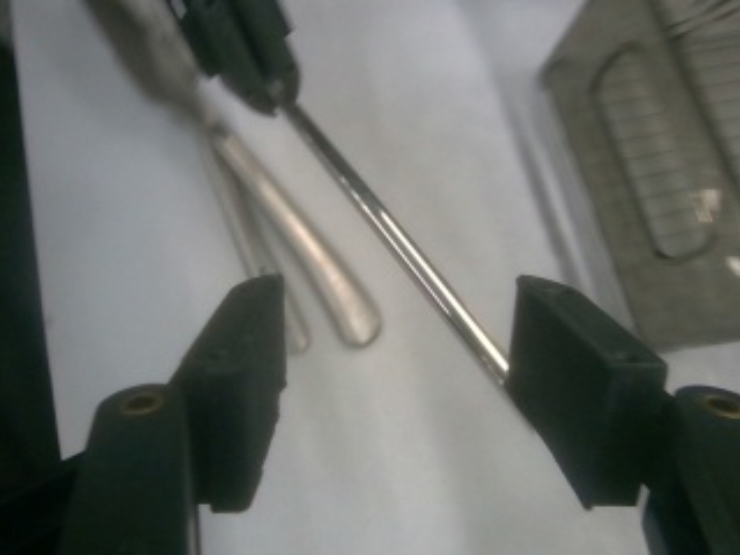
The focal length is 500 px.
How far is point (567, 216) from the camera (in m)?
0.233
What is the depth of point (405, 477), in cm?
20.0
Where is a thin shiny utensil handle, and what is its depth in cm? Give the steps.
Position in the image: (352, 306)
Endpoints: (233, 134), (371, 340)
Apparent size = sqrt((371 - 233)^2 + (340 - 134)^2) = 248 px
True size ≈ 10.9 cm
Depth = focal length * true size / apparent size = 500 * 10.9 / 248 = 22.0 cm
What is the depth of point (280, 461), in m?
0.197
